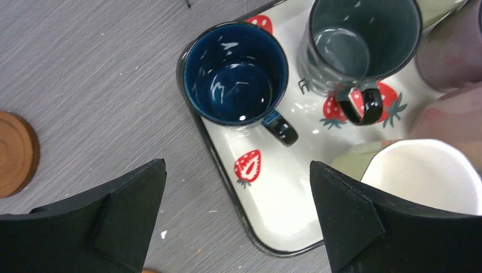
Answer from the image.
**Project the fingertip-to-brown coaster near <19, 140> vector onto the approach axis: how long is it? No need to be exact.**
106 mm

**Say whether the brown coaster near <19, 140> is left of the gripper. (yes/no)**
yes

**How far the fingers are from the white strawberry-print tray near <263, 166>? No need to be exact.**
137 mm

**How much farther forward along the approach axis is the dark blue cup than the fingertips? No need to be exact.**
152 mm

